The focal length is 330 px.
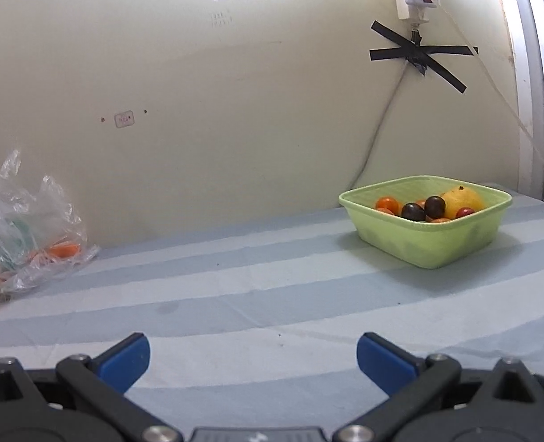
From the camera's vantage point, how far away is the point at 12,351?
0.853 ft

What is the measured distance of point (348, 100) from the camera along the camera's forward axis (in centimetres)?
50.9

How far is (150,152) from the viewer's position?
51.2cm

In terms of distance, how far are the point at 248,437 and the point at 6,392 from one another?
0.073 meters

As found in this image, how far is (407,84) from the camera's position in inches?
19.82

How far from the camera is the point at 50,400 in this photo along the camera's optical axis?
0.235 ft

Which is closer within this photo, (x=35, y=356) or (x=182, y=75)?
(x=35, y=356)

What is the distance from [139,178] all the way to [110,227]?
108mm

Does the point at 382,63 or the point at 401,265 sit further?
the point at 382,63

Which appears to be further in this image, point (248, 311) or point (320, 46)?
point (320, 46)

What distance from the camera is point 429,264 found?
298 mm

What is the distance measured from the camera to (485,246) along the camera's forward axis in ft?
1.052

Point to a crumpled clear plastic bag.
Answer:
(27, 238)

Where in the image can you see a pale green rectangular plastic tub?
(427,224)

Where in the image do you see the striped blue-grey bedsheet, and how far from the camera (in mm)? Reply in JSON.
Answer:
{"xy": [249, 290], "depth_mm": 321}

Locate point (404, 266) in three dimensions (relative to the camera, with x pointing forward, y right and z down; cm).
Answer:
(31.6, 13.5, 4.3)

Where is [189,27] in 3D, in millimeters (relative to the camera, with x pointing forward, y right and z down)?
(453, -125, -313)

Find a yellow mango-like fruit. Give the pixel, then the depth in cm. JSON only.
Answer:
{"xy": [465, 199], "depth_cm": 31.7}

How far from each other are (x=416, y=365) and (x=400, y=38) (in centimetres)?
55.0

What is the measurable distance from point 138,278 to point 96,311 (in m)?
0.077

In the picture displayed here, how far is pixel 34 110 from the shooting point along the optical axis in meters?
0.461
